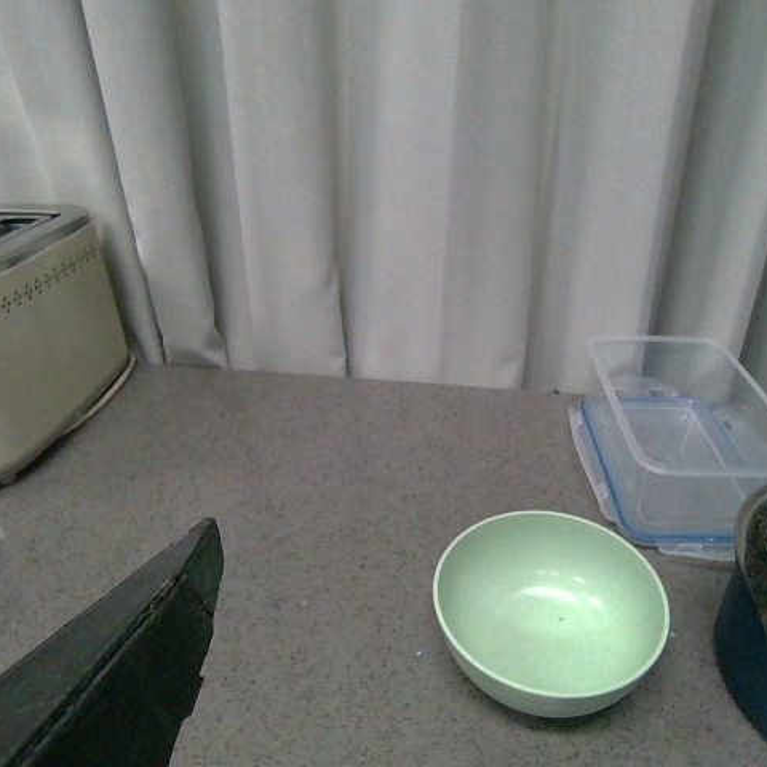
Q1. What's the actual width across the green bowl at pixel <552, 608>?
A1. About 13.5 centimetres.

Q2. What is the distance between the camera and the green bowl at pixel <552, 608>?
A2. About 42.0 centimetres.

